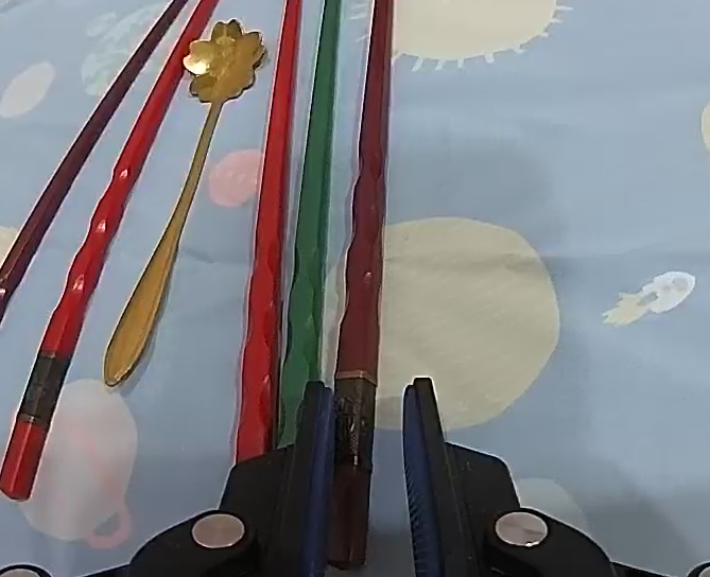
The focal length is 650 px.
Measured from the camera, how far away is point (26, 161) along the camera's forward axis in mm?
211

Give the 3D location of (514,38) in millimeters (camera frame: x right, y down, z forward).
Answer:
(44, -69, 170)

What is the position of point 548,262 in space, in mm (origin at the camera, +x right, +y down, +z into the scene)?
(41, -5, 137)

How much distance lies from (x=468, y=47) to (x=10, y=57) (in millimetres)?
209

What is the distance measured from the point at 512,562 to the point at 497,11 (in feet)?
0.517

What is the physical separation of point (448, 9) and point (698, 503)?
5.95 inches

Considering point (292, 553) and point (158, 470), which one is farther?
point (158, 470)

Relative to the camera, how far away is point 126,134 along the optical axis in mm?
200

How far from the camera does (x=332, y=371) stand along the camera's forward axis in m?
0.140

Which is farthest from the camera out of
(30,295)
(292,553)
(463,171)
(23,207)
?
(23,207)

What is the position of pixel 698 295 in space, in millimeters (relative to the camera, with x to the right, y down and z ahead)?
(71, 2, 123)

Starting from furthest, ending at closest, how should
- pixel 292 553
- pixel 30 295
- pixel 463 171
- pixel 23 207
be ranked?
pixel 23 207 → pixel 30 295 → pixel 463 171 → pixel 292 553

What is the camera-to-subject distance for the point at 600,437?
0.117 meters

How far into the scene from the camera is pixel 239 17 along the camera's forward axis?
0.700 ft

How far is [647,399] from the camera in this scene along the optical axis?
11.7cm

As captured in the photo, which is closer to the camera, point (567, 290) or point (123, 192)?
point (567, 290)

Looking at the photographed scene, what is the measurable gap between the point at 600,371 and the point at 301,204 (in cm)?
8.3

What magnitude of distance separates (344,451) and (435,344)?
0.096 ft

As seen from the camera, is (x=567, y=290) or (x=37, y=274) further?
(x=37, y=274)

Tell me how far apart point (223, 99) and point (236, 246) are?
0.185ft

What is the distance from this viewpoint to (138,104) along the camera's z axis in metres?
0.206

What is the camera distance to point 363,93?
6.96 inches

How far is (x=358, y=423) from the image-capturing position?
0.131 m
